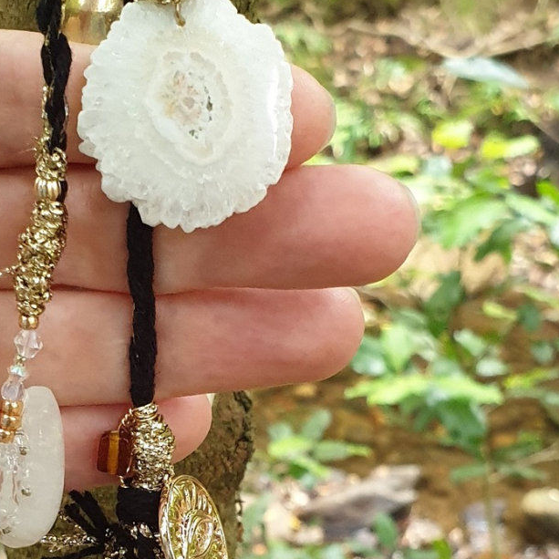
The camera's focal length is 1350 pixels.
Query: Depth to the spot at pixel (x=306, y=312), please. Measure in cm. Leave out the unit.
Result: 19.6
Query: Is the clear quartz bead @ (x=21, y=476) nearer than 40cm to the camera or not? Yes or no?
Result: Yes
Query: Checking: how far is the gold coin charm @ (x=193, y=539) from my camera right now, in cm? Leave out the unit.
Result: 18.9
Query: Would the hanging ornament @ (x=188, y=111) be more than 34cm from the camera in this shot? Yes or no?
Result: No
Query: quick q: the spot at pixel (x=0, y=114) under 11cm from the cam? Yes or no?
Result: No
Query: Between the clear quartz bead @ (x=21, y=476) and the hanging ornament @ (x=188, y=111), how far is it, in cm? Leave out the unit.
Result: 5.6
Query: camera to the spot at pixel (x=201, y=543) distance pls
Measure in cm. Leave out the unit.
Result: 19.0
Query: Range to the spot at pixel (x=121, y=370), in cm? Leave out the unit.
Result: 19.8
